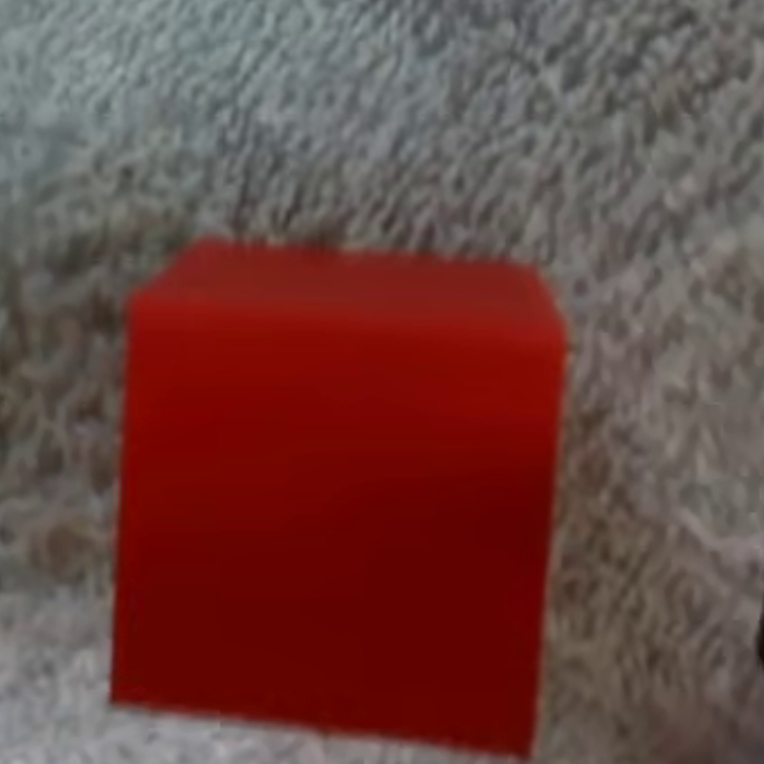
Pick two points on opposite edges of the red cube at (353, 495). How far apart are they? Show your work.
True size ≈ 3.8 cm
Opposite edges: (119, 475), (551, 512)
Size in the image = √((551 - 119)² + (512 - 475)²) = 434 px
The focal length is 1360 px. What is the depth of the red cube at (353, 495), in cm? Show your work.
Depth = focal length × true size / size in the image = 1360 × 3.8 / 434 = 11.9 cm
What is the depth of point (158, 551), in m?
0.124
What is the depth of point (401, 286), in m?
0.134
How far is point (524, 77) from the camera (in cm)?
14.8
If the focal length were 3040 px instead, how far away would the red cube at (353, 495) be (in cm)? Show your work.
Depth = focal length × true size / size in the image = 3040 × 3.8 / 434 = 26.6 cm
